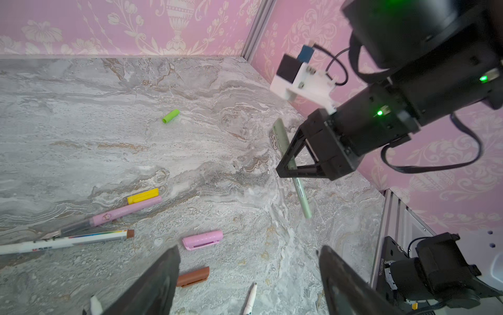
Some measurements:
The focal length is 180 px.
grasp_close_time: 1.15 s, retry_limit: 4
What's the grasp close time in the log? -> 1.15 s
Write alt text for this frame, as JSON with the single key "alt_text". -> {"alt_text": "Wrist camera view of a black robot arm holding a slim object over a marbled surface scattered with pens and caps"}
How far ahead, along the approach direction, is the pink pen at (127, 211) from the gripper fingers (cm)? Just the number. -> 12.4
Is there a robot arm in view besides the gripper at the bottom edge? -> Yes, a black robot arm is in view on the right.
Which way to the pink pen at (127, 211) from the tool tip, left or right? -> left
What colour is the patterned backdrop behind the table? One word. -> Pink
